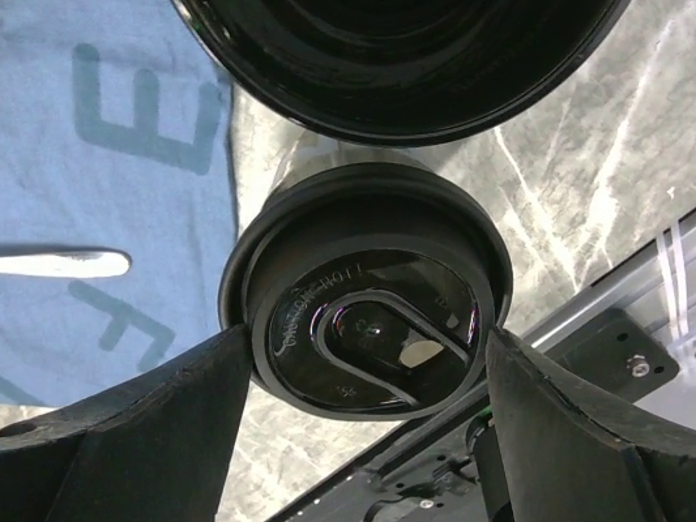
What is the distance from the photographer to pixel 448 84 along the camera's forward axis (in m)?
0.116

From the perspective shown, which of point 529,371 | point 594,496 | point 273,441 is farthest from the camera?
point 273,441

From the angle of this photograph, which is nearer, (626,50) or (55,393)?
(626,50)

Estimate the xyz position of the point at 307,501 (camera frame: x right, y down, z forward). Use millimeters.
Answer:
(-31, 182, 384)

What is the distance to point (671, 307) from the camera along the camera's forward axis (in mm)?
270

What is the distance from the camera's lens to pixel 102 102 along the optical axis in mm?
216

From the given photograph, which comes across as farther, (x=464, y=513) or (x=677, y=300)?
(x=464, y=513)

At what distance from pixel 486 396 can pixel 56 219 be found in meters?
0.253

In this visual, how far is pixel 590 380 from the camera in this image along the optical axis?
289 mm

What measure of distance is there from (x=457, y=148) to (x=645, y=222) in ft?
0.348

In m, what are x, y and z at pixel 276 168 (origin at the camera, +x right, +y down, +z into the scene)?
(-0.032, -0.041, 0.235)

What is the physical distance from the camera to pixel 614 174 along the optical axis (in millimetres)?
233

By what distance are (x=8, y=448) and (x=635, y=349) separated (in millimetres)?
297

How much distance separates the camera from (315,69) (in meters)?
0.117

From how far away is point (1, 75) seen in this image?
21.1 centimetres

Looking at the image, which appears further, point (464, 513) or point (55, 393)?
point (464, 513)

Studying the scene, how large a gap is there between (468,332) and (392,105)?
0.072 meters

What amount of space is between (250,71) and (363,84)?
0.030 metres

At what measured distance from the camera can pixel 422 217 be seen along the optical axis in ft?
0.446

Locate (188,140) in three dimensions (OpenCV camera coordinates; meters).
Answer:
(-0.067, -0.051, 0.225)

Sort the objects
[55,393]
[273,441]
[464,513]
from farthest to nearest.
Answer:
[464,513] > [273,441] > [55,393]

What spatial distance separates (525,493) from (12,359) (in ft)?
0.929

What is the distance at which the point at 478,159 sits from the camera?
231 mm
